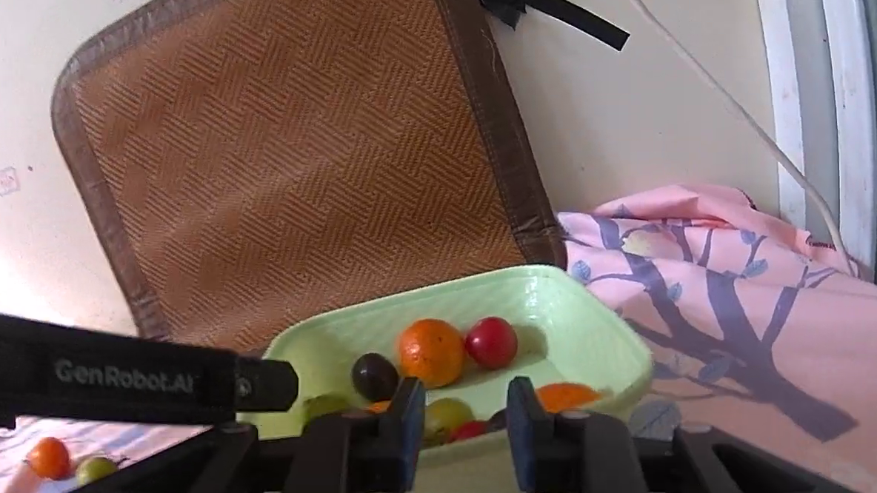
how far away is the light green basket from the camera in this shot
Give it in meters. Tell me briefly. About 0.297 m from the camera.
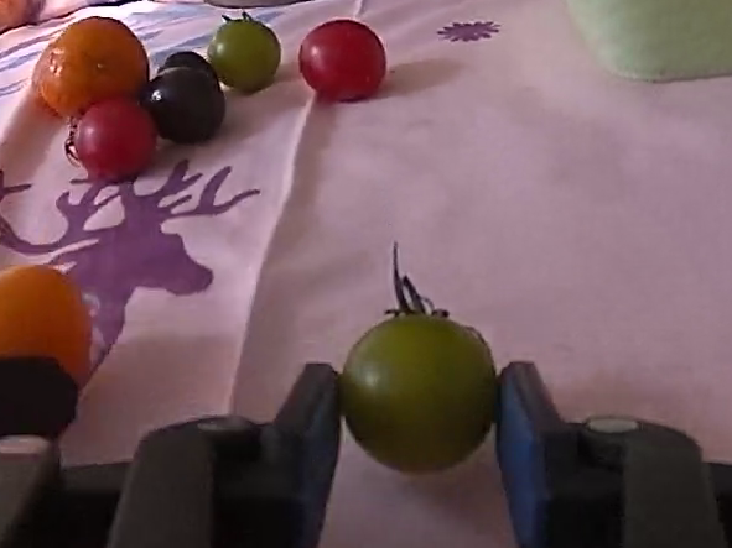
how far away is the red tomato seen at (342, 57) from the camera in this shot
Give it in meters. Tell me briefly. About 0.320 m from the camera.
